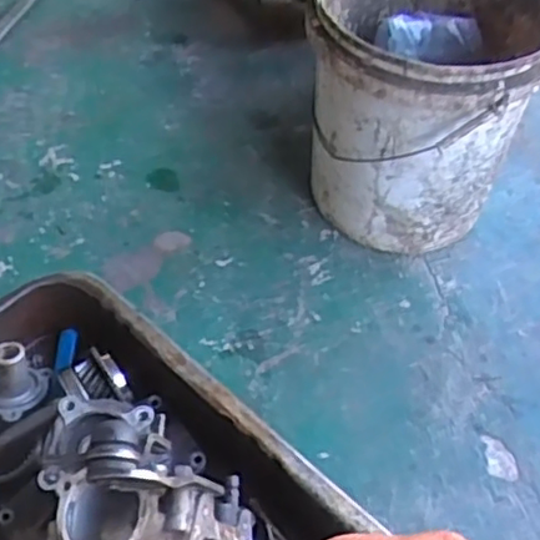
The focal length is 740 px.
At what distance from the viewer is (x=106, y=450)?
1.599 ft

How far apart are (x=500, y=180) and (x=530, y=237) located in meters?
0.109

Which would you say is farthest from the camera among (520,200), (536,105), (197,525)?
(536,105)

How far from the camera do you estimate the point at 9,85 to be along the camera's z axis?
1.156 m

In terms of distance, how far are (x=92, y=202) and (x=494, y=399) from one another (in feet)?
1.930

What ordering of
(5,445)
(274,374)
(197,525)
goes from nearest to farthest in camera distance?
(197,525), (5,445), (274,374)

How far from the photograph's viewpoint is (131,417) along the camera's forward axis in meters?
0.697

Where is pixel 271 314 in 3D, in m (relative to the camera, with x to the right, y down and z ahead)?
(0.002, 0.056, 0.930)

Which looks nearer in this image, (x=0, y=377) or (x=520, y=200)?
(x=0, y=377)

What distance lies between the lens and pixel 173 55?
126.8 centimetres

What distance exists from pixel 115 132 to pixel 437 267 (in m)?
0.513

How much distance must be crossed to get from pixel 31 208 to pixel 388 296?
1.627 ft

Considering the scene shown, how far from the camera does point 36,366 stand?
828 mm

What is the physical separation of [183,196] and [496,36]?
1.539ft

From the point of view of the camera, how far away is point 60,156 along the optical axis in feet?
3.533

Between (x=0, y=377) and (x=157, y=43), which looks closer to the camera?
(x=0, y=377)

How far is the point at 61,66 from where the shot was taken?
1.199 metres

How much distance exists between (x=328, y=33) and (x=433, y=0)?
24.5 cm

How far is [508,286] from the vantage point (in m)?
0.972

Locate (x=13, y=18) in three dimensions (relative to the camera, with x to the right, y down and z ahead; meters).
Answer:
(-0.436, -0.428, 1.266)

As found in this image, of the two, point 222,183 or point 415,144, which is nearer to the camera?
point 415,144

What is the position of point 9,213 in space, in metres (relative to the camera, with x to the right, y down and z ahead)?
(-0.352, -0.076, 1.005)

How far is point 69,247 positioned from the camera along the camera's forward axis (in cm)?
98.2
